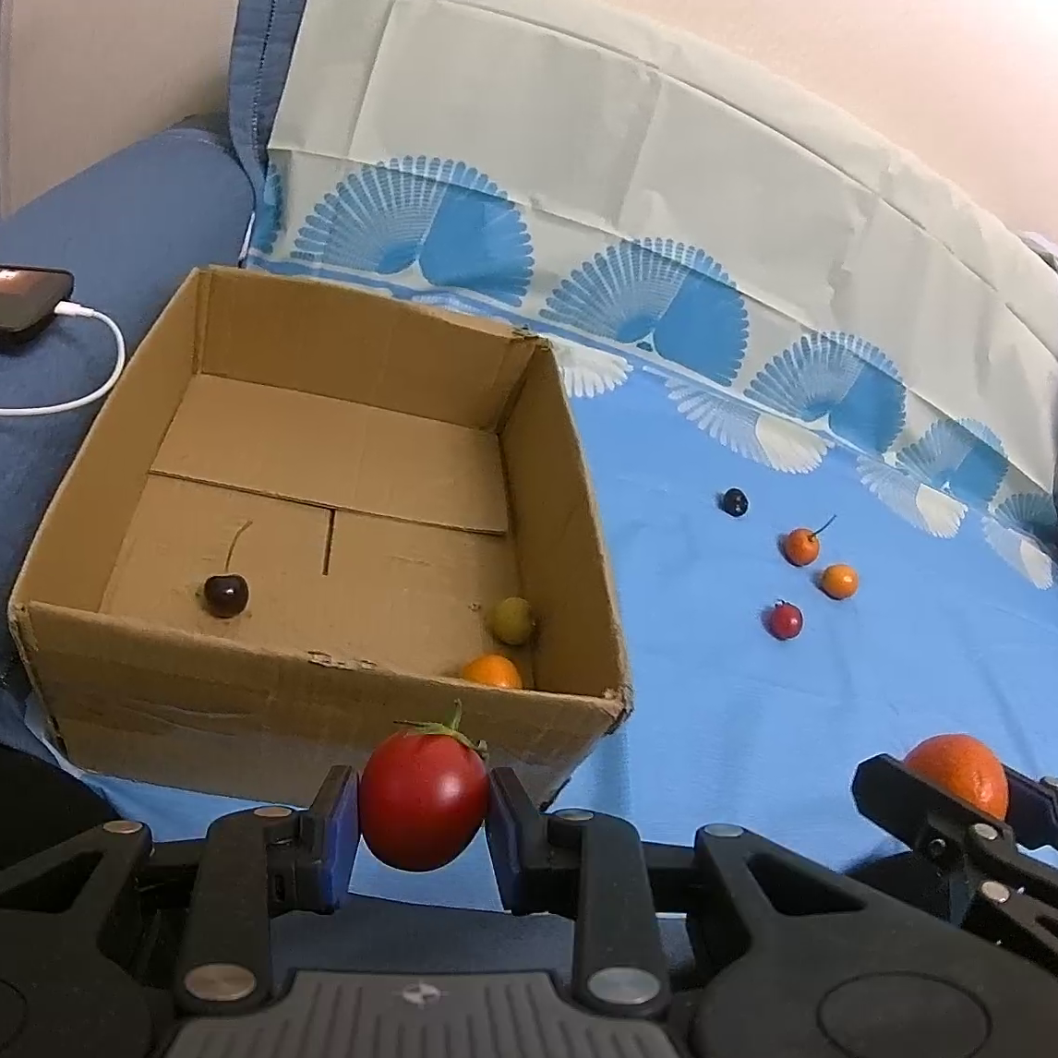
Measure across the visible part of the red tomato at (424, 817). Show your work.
Real size ≈ 3.0 cm
Opposite edges: (416, 728), (430, 870)
Size in the image = √((430 - 416)² + (870 - 728)²) = 143 px
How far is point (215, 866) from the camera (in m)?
0.08
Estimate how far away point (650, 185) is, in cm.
63.1
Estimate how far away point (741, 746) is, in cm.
45.8
